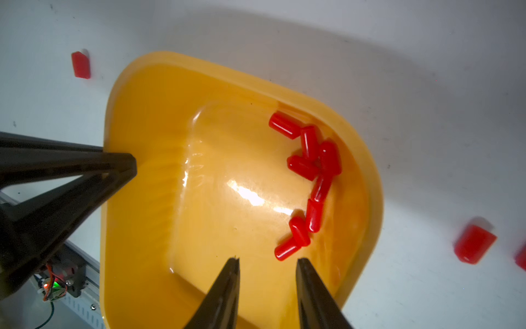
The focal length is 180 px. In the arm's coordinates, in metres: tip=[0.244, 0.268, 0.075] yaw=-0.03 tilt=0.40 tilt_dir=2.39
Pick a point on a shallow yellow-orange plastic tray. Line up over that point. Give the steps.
Shallow yellow-orange plastic tray: at (207, 203)
Spot straight below the gripper: (286, 211)
Gap right in the picture ≈ -0.078 m
Gap up in the picture ≈ -0.003 m
Picture right, in the arm's axes = (cos(yaw), sin(yaw)) = (cos(-0.03), sin(-0.03)) = (1.000, -0.030)
Picture up, in the arm's axes = (-sin(yaw), cos(yaw)) = (0.030, 1.000)
Move = gap right × picture right + gap up × picture up = -0.078 × (1.000, -0.030) + (-0.003) × (0.030, 1.000) = (-0.078, -0.001) m
Target = tip + move = (0.244, 0.268) + (-0.078, -0.001) = (0.166, 0.267) m
Length of the move = √((-0.078)² + (-0.001)²) = 0.078 m
Lined up before the move (within 0.02 m)? 0.078 ≥ 0.02, so no
